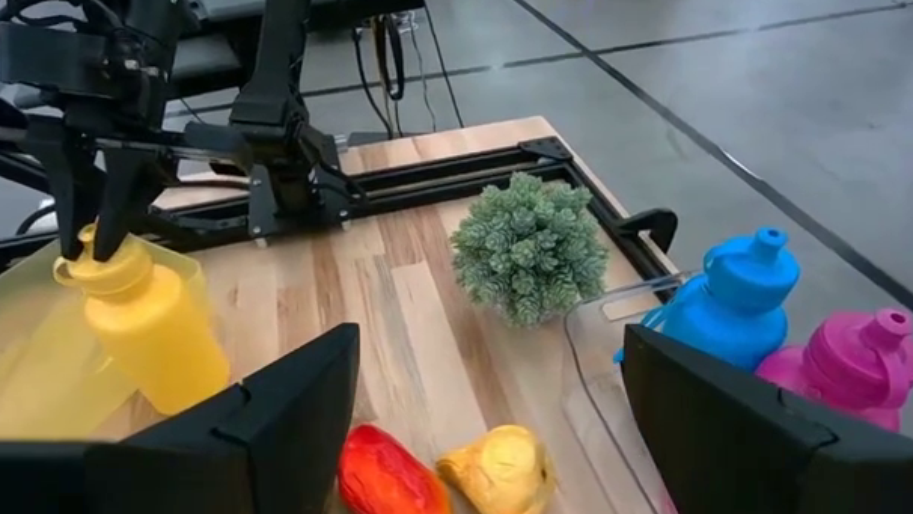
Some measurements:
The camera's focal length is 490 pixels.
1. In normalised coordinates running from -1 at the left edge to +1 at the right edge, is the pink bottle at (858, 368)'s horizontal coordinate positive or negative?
Positive.
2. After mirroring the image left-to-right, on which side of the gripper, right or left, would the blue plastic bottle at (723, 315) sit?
Left.
